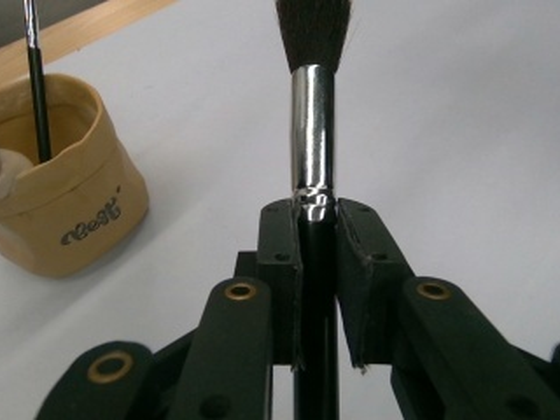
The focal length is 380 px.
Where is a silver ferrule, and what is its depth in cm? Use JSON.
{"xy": [314, 153], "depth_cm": 8.9}
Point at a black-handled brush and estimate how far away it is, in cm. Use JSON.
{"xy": [314, 20], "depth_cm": 9.3}
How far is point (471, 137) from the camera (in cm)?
26.8
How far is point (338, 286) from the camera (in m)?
0.087
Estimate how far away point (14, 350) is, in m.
0.192
